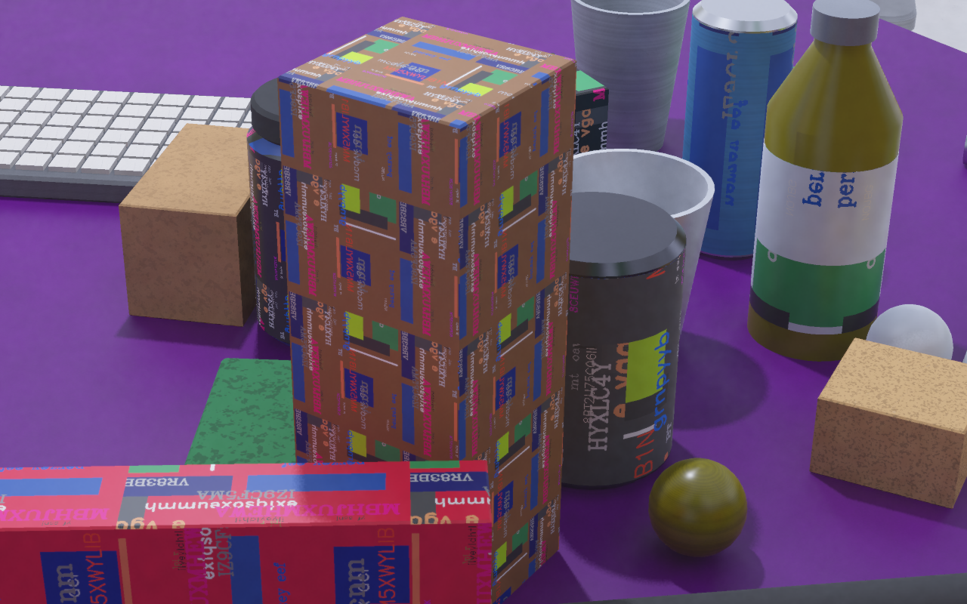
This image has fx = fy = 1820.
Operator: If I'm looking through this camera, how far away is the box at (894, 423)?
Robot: Close to 763 mm.
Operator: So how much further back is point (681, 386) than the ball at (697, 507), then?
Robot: 139 mm.
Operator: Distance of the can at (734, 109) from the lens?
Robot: Estimated at 921 mm.
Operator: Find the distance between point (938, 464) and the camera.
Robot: 763 mm from the camera.
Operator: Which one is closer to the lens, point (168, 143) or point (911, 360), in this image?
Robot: The closer one is point (911, 360).
